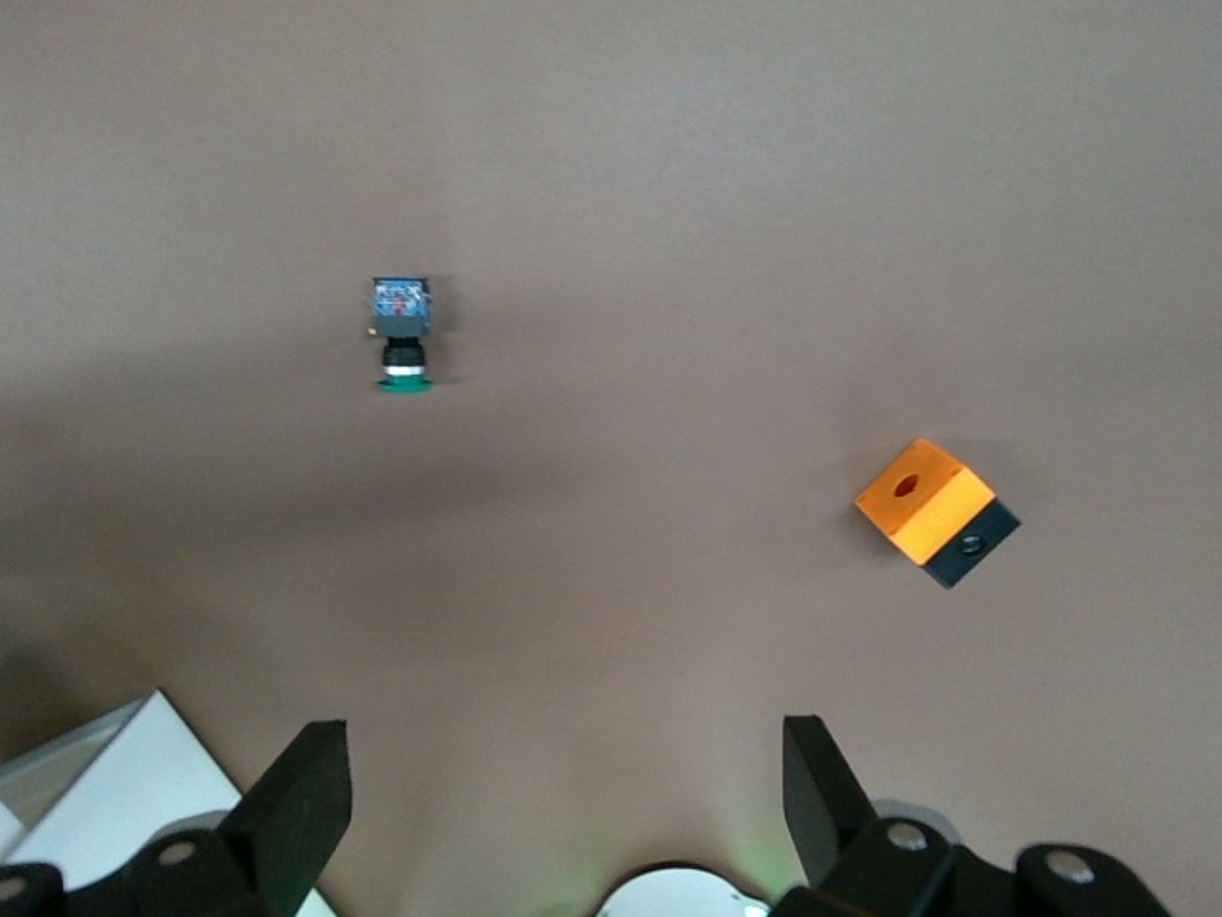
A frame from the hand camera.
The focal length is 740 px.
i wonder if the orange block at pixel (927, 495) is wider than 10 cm no
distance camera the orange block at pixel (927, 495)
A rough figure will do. 0.52 m
